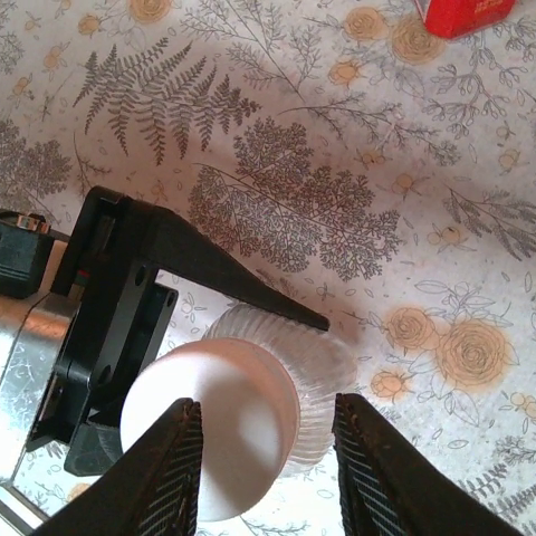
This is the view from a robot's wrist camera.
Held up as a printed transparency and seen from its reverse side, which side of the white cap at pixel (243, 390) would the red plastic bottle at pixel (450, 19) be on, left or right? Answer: Left.
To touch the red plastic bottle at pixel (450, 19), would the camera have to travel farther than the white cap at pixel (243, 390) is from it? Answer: Yes.
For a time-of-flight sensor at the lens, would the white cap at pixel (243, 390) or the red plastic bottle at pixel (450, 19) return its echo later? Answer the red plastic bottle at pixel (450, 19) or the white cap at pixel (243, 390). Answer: The red plastic bottle.
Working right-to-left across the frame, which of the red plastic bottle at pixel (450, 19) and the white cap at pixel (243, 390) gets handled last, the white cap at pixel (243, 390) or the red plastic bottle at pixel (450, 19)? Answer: The white cap.
